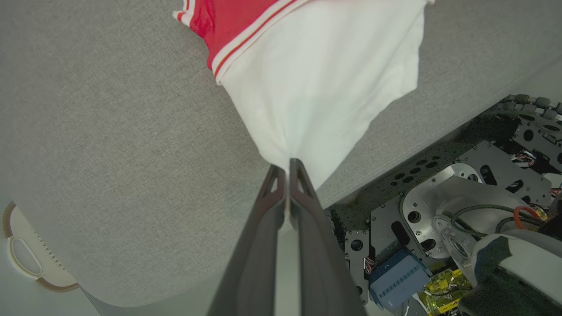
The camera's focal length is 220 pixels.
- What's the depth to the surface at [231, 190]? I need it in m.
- About 0.231m.
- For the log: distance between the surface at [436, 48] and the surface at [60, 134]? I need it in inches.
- About 15.8in.
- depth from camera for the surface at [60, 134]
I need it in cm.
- About 21.9cm.
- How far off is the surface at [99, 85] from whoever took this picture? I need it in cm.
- About 21.1cm.
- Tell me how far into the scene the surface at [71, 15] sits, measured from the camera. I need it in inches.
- About 8.0in.
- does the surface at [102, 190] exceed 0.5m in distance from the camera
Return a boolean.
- False
